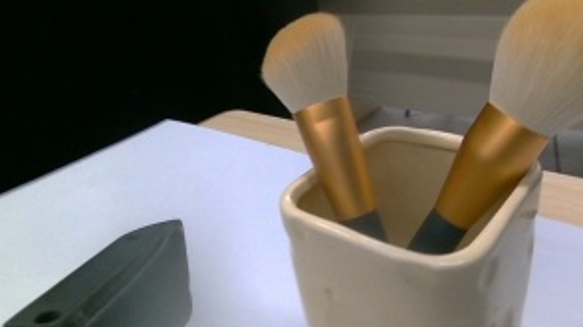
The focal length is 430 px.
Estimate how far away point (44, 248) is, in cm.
34.8
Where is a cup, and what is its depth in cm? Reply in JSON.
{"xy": [415, 314], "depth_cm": 13.5}
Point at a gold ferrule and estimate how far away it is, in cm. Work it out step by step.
Pixel: (500, 149)
Endpoints: (453, 223), (517, 121)
Apparent size = sqrt((517 - 453)**2 + (223 - 121)**2) = 120 px
Physical size ~ 4.4 cm
Depth = focal length * physical size / apparent size = 430 * 4.4 / 120 = 15.8 cm
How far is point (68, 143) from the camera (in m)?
1.126
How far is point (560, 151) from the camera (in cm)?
149.6
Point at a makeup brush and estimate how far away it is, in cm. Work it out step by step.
Pixel: (304, 64)
Endpoints: (296, 21), (335, 215)
Apparent size = sqrt((335 - 296)**2 + (215 - 21)**2) = 198 px
Physical size ~ 7.5 cm
Depth = focal length * physical size / apparent size = 430 * 7.5 / 198 = 16.3 cm
